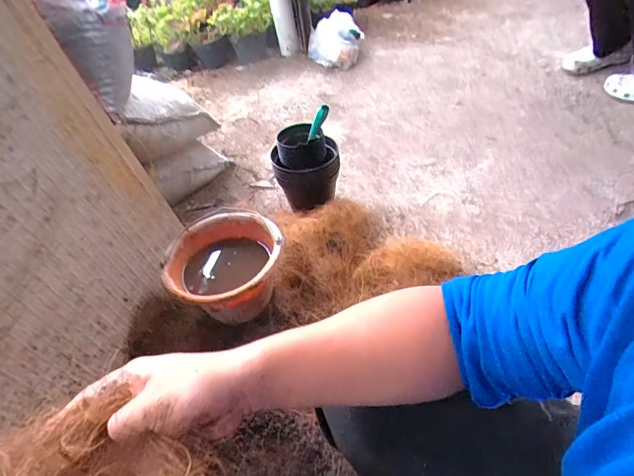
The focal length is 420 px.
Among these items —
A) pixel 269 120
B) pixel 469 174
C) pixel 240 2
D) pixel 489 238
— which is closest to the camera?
pixel 489 238

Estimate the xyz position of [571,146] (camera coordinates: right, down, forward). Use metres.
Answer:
(0.713, -0.255, 1.170)

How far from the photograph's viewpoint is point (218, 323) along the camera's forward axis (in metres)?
0.939

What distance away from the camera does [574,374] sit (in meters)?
0.261

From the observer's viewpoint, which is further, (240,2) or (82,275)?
(240,2)

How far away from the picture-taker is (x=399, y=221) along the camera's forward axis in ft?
3.491

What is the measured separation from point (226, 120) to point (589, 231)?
48.08 inches

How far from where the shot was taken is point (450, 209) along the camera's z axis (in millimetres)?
1073

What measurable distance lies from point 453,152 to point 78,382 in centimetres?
109.3

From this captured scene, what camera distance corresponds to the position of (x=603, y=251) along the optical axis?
253 millimetres

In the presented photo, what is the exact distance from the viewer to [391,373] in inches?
13.19

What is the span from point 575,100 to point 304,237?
1.031m

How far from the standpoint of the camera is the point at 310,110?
156.3cm

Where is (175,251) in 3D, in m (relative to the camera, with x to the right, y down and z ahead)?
(-0.302, 0.028, 0.894)

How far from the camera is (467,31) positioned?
6.506 feet

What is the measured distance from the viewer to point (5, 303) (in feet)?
2.155

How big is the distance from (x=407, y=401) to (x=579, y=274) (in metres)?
0.164

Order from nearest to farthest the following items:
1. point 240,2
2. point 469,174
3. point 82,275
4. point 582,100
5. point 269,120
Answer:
1. point 82,275
2. point 469,174
3. point 582,100
4. point 269,120
5. point 240,2

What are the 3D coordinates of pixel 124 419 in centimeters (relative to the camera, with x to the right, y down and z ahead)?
(-12.4, 11.7, 26.9)

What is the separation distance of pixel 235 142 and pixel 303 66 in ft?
2.184

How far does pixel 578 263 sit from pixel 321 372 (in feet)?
0.631

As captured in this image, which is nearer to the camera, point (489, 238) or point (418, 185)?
point (489, 238)
